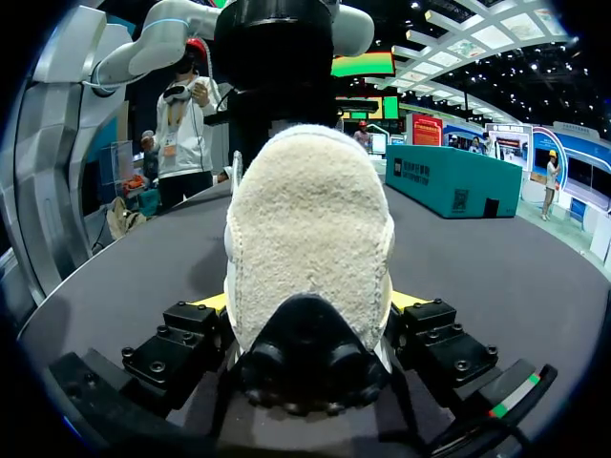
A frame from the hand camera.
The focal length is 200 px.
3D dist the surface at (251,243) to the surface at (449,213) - 15.7 in
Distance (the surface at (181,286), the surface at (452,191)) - 17.5 in
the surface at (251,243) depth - 2.4 in
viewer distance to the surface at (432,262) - 7.8 in
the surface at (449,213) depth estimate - 13.0 in
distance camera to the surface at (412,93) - 220.4 in
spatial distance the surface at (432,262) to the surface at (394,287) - 2.9 in
